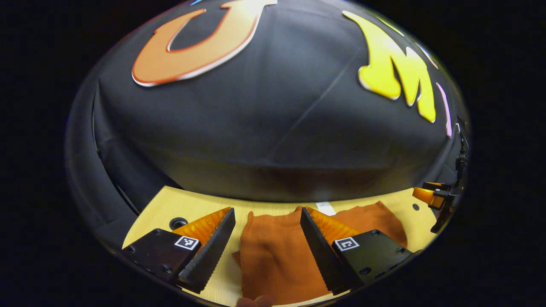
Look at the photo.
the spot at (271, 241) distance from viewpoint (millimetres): 222
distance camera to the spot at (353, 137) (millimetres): 229
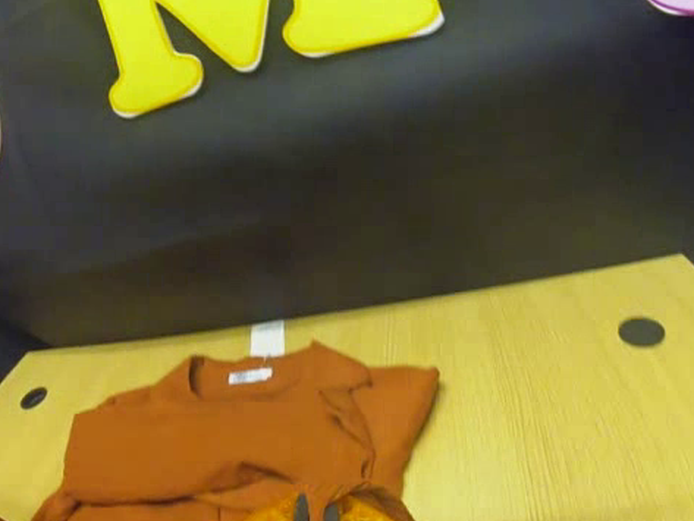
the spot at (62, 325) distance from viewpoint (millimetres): 625
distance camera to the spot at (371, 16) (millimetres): 376
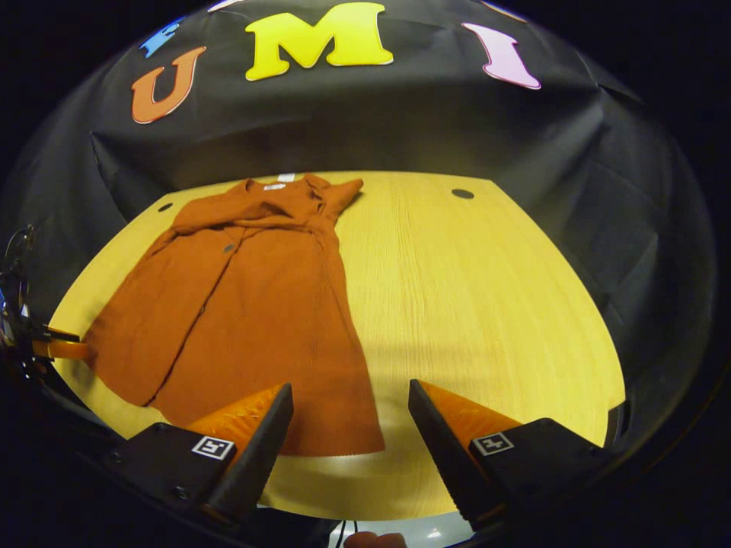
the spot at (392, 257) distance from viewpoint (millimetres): 327
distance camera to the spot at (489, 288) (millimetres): 283
